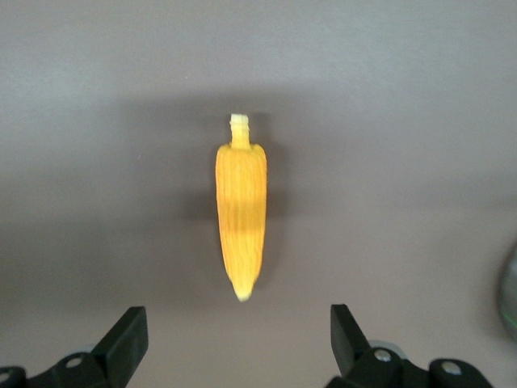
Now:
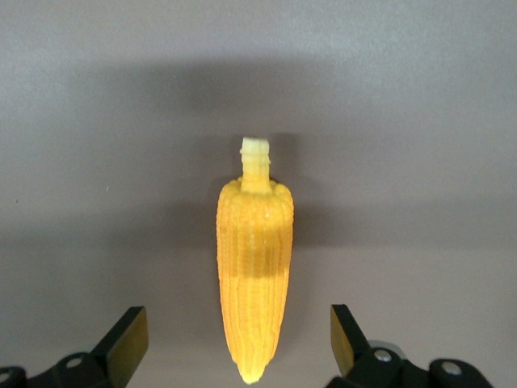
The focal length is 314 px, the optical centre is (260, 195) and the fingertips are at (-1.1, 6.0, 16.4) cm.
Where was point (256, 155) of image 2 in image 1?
[240, 124]
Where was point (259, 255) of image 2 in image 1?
[244, 189]
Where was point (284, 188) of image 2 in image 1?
[259, 147]
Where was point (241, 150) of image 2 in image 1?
[230, 122]
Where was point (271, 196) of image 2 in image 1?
[250, 151]
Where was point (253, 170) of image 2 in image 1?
[238, 135]
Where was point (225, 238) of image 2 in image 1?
[221, 180]
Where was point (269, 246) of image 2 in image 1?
[250, 183]
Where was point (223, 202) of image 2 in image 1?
[219, 156]
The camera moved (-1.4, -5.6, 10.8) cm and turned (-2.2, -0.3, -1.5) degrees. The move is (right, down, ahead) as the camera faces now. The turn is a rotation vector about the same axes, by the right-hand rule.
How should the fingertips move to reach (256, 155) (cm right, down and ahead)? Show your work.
Match in image 1: (240, 124)
Lens distortion: small
Corrected for the turn = (240, 124) rotated by (2.2, 0.3, 1.5) degrees = (244, 111)
Parallax in y = 111 - 155 = -44 px
Pixels from centre = 111 - 195 = -84 px
Depth = (focal length * move down - pixels from centre * move ahead) / parallax = (314 * (-5.6) - (-84) * 10.8) / (-44) = (-1758.4 - (-907.2)) / (-44) = -851.2 / (-44) = 19.3 cm
Right of the camera = (x - centre x) * depth / focal length = (256 - 260) * 19.3 / 314 = -0.2 cm
Down from the camera = (y - centre y) * depth / focal length = (155 - 195) * 19.3 / 314 = -2.5 cm
Offset = (right, down, depth) - fingertips = (-0.2, -2.5, 19.3) - (-1.1, 6.0, 16.4) = (0.9, -8.5, 2.9) cm
If I closed now, would that point be between the fingertips? no
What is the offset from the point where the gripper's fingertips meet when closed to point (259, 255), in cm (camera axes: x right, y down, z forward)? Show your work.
Match in image 1: (244, 189)
Lens distortion: small
Corrected for the turn = (244, 189) rotated by (2.2, 0.3, 1.5) degrees = (246, 177)
Parallax in y = 177 - 255 = -78 px
Pixels from centre = 177 - 195 = -18 px
Depth = (focal length * move down - pixels from centre * move ahead) / parallax = (314 * (-5.6) - (-18) * 10.8) / (-78) = (-1758.4 - (-194.4)) / (-78) = -1564 / (-78) = 20.1 cm
Right of the camera = (x - centre x) * depth / focal length = (259 - 260) * 20.1 / 314 = -0.1 cm
Down from the camera = (y - centre y) * depth / focal length = (255 - 195) * 20.1 / 314 = 3.8 cm
Offset = (right, down, depth) - fingertips = (-0.1, 3.8, 20.1) - (-1.1, 6.0, 16.4) = (1.0, -2.2, 3.7) cm
If I closed now, would that point be between the fingertips? no
